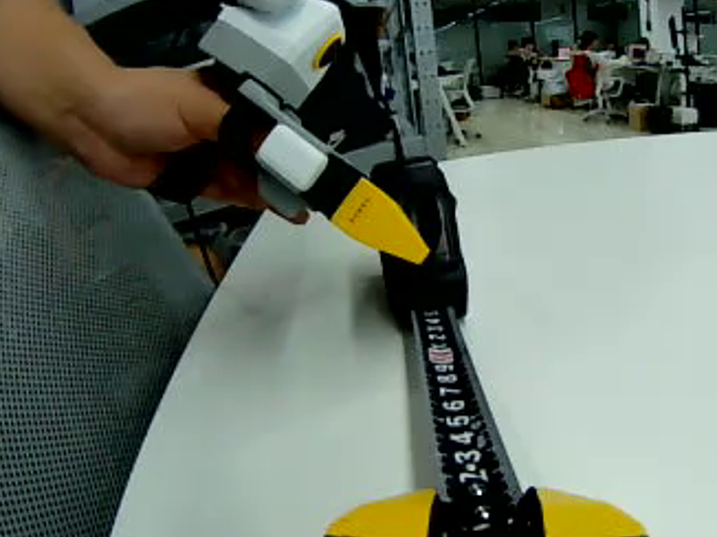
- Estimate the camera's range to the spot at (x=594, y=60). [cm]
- 421.0 cm.
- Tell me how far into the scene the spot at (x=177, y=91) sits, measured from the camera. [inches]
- The depth is 9.5 in.
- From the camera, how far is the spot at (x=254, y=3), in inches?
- It's roughly 9.6 in from the lens.
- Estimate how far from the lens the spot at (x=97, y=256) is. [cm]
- Depth: 28.1 cm.
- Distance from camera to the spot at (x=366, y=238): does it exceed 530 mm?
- No
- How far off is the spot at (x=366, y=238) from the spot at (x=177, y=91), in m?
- About 0.141 m apart.
